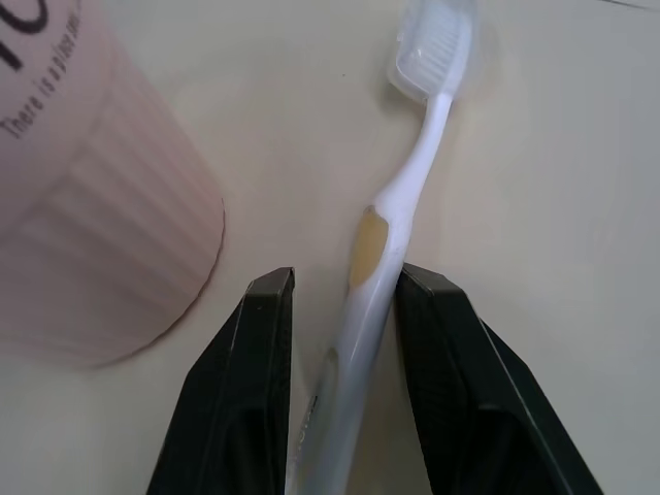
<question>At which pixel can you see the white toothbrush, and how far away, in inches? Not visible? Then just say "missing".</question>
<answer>(x=411, y=175), 4.4 in</answer>
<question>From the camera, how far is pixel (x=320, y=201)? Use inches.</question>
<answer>5.0 in</answer>
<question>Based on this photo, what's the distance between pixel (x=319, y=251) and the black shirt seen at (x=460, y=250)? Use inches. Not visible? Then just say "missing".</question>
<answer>missing</answer>
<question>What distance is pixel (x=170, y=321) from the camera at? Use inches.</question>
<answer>4.6 in</answer>
